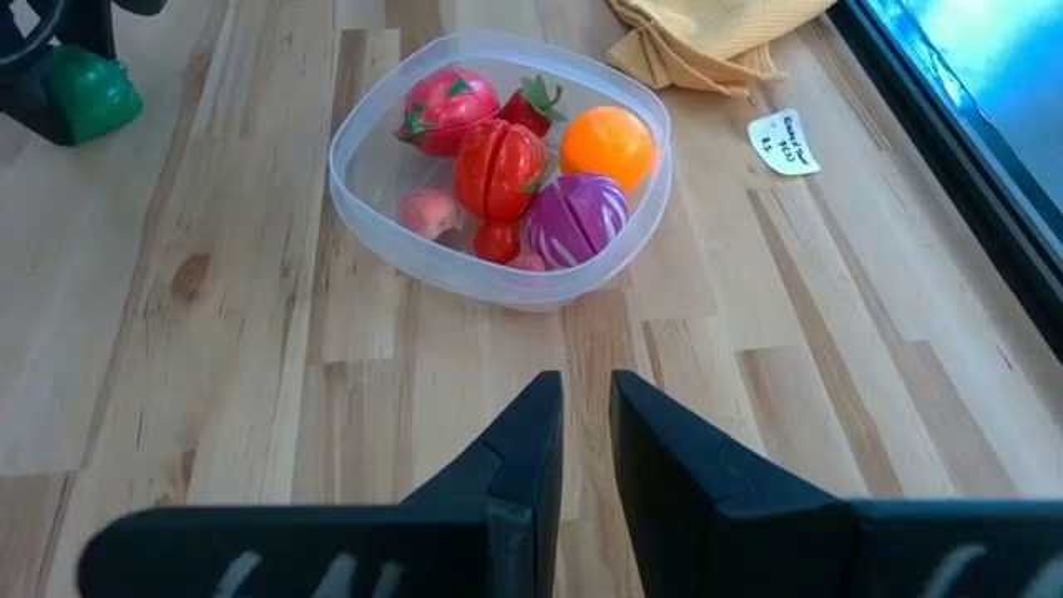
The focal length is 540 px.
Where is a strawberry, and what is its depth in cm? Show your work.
Location: (529, 110)
Edge pixels: (513, 93), (565, 119)
Size in the image = sqrt((565 - 513)**2 + (119 - 93)**2) = 58 px
Real size ~ 3.4 cm
Distance = focal length * real size / size in the image = 540 * 3.4 / 58 = 31.7 cm
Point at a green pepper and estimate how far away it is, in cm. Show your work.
Location: (90, 88)
Edge pixels: (54, 104), (125, 68)
Size in the image = sqrt((125 - 54)**2 + (104 - 68)**2) = 80 px
Real size ~ 4.5 cm
Distance = focal length * real size / size in the image = 540 * 4.5 / 80 = 30.4 cm
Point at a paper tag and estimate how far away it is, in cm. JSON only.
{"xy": [776, 135], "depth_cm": 38.4}
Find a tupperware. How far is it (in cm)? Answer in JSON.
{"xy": [377, 166], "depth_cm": 34.4}
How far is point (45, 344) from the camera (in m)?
0.27
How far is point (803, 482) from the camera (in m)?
0.06
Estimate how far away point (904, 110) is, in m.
0.40
